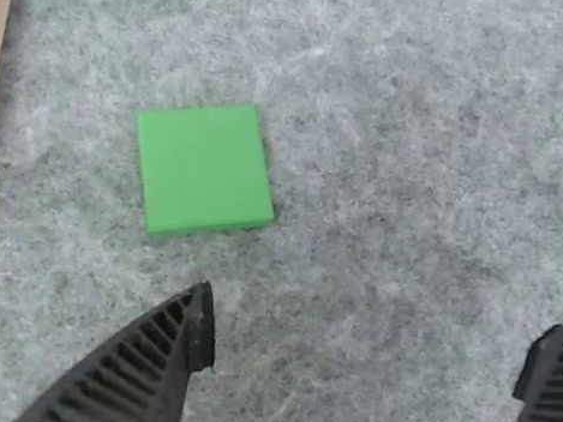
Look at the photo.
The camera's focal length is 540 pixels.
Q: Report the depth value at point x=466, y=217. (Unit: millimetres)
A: Approx. 181 millimetres.
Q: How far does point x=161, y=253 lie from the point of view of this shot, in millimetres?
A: Approx. 154 millimetres.
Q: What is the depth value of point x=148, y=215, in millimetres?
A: Approx. 148 millimetres.
